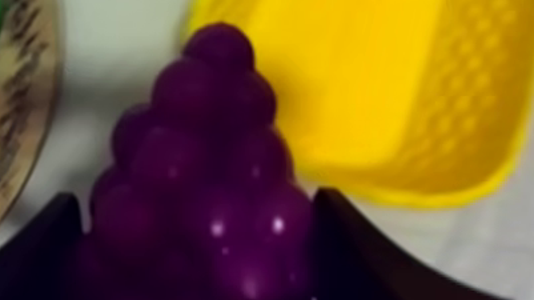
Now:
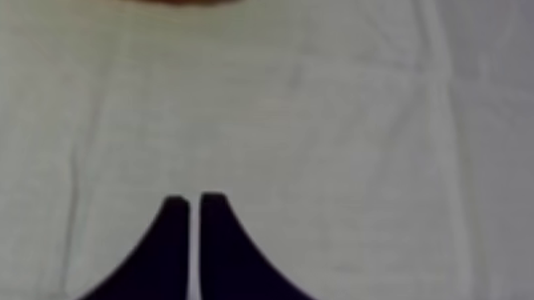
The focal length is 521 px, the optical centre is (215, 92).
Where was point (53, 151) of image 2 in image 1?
out of view
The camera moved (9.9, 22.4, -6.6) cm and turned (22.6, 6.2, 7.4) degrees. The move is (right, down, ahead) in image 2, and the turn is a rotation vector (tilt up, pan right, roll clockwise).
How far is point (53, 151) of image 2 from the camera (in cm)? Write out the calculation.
Match in image 1: out of view, so can't triangulate
Estimated depth ≈ 27.3 cm
